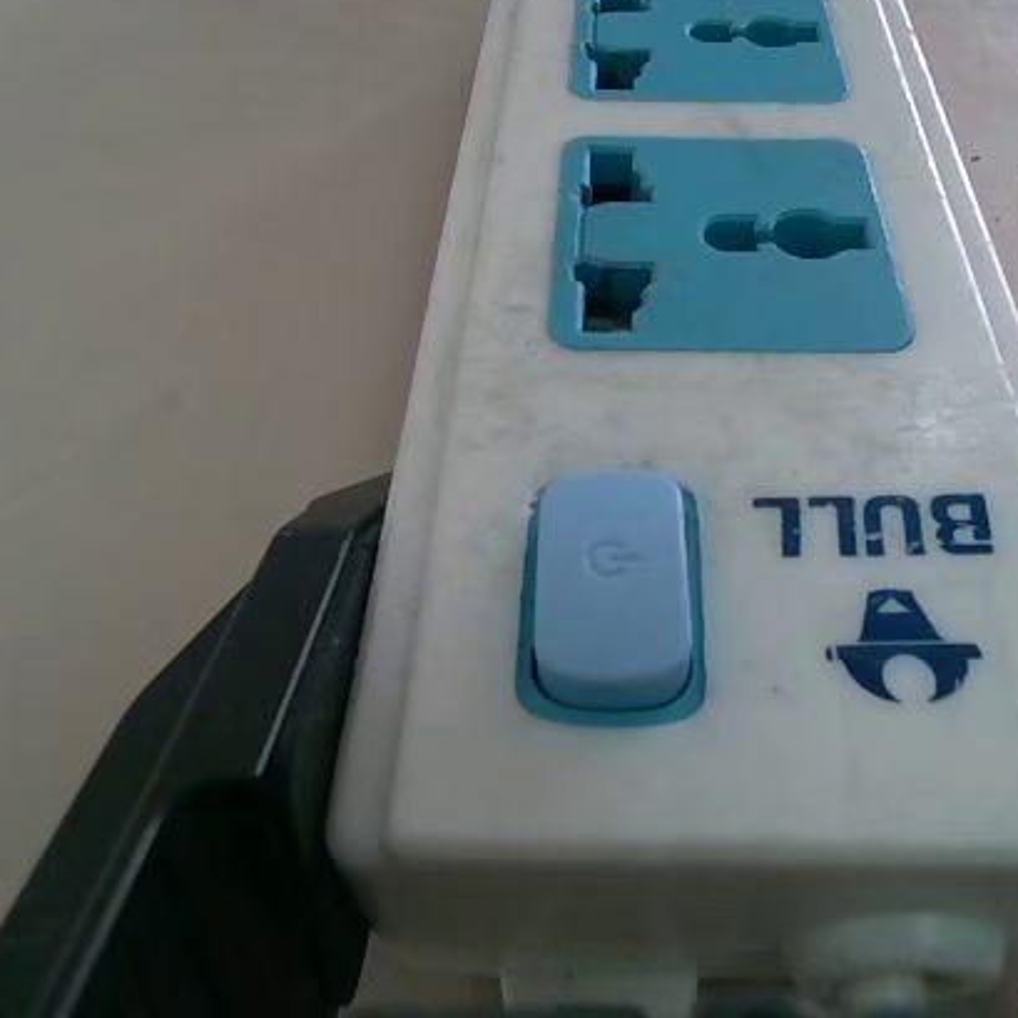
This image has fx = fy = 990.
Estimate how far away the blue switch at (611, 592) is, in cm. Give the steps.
Physical size ≈ 1.8 cm
Endpoints: (611, 471), (611, 725)
Apparent size = 725 - 471 = 254 px
Depth = focal length · physical size / apparent size = 990 · 1.8 / 254 = 7.0 cm
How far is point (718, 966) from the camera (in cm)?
7.1
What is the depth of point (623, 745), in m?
0.064
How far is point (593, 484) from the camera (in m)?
0.073
